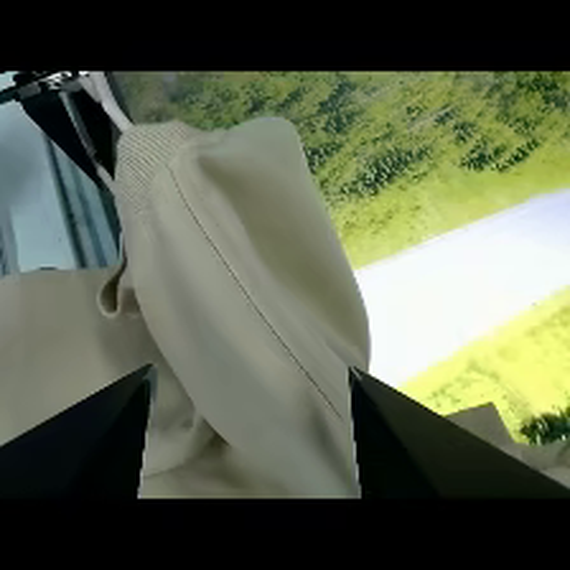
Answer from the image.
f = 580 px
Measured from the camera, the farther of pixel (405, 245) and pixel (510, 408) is pixel (405, 245).
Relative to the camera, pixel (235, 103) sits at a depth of 24.7 inches.
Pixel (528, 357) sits 16.9 inches from the camera.
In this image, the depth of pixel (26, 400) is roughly 19.2 inches.
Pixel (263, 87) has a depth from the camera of 24.6 inches.
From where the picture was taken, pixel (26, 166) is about 27.6 inches away.
